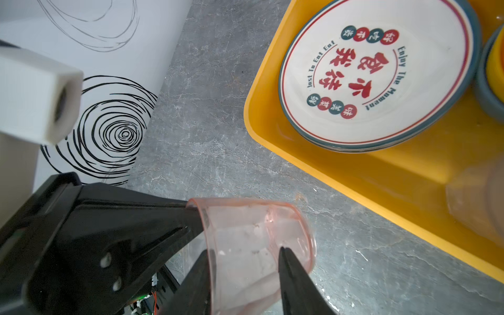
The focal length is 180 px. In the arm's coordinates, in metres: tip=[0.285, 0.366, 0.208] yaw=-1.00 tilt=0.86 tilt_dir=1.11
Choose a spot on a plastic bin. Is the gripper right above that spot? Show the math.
Plastic bin: at (396, 179)
Spot straight below the gripper: (313, 222)
Gap right in the image ≈ 0.103 m
Gap up in the image ≈ 0.051 m
Image right, in the arm's axes = (cos(yaw), sin(yaw)) = (cos(-1.00), sin(-1.00)) = (0.540, -0.841)
Image up, in the arm's axes = (-sin(yaw), cos(yaw)) = (0.841, 0.540)
Move = gap right × image right + gap up × image up = 0.103 × (0.540, -0.841) + 0.051 × (0.841, 0.540) = (0.099, -0.059) m
Goal = tip + move = (0.285, 0.366) + (0.099, -0.059) = (0.384, 0.307) m
Length of the move = √(0.099² + (-0.059)²) = 0.115 m
Lined up (within 0.02 m)? 0.115 ≥ 0.02, so no
